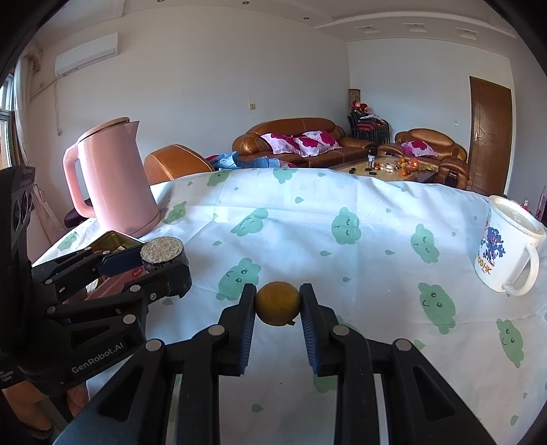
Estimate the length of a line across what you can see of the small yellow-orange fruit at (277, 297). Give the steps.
Physical size: about 2.4 cm
Opposite edges: (276, 326), (279, 281)
Size in pixels = sqrt((279 - 276)^2 + (326 - 281)^2) = 45 px
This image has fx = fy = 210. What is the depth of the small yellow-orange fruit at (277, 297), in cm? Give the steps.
Distance = focal length * physical size / size in pixels = 210 * 2.4 / 45 = 11.2 cm
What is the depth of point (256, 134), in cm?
245.2
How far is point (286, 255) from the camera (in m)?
0.26
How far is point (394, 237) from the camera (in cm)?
26.4
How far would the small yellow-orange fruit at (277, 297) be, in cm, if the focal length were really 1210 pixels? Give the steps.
Distance = focal length * physical size / size in pixels = 1210 * 2.4 / 45 = 64.5 cm
